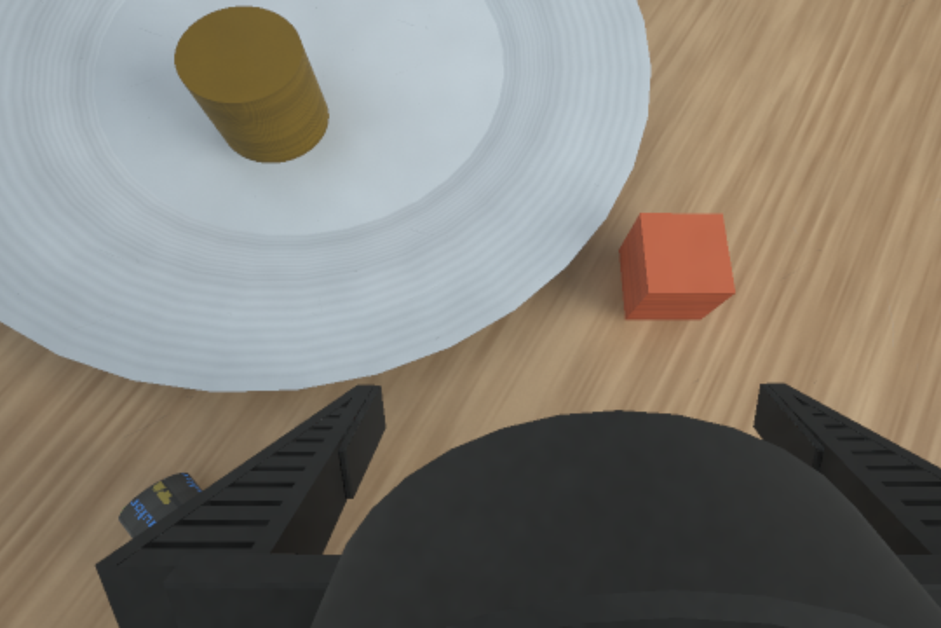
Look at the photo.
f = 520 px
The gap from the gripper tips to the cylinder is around 13.4 centimeters.
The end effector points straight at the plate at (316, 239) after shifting 8.2 centimeters to the left and 3.2 centimeters up.
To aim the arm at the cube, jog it 3.4 centimeters to the right and 2.8 centimeters up.
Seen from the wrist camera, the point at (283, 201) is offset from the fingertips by 9.5 centimeters to the left.
